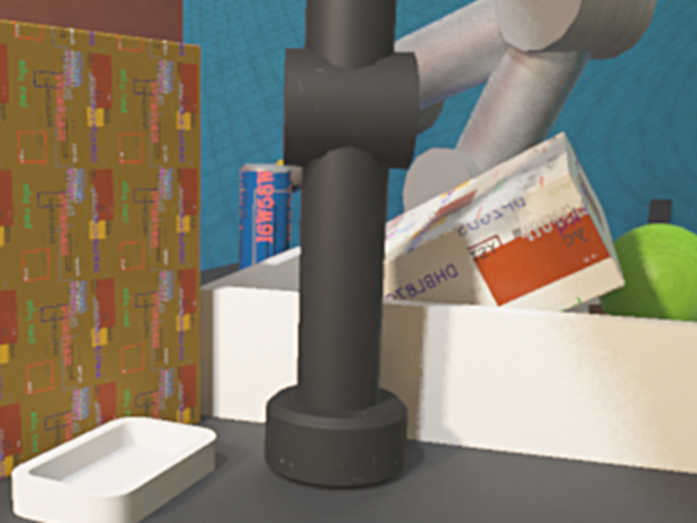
Checking: how far is the tray at (111, 468) from the box at (507, 239)?
(A) 0.238 metres
(B) 1.916 metres
(C) 0.477 metres
(D) 0.956 metres
A
Which is nearer in depth, the tray at (111, 468) or the can at (264, 212)?
(A) the can
(B) the tray
B
Is the box at (507, 239) at less than 0.24 metres from the camera?
(A) No
(B) Yes
A
distance camera the surface at (73, 429)
(A) 0.416 metres
(B) 0.735 metres
A
Please tell me the depth of the surface at (546, 111) as seen from the camera.
(A) 0.805 metres
(B) 0.489 metres
A
which is nearer, the surface at (504, 297) or the surface at (479, 502)
(A) the surface at (504, 297)
(B) the surface at (479, 502)
B
How distant is the surface at (479, 502) from the can at (264, 212)?
(A) 1.027 metres
(B) 1.439 metres
(C) 0.524 metres
(D) 0.734 metres
C
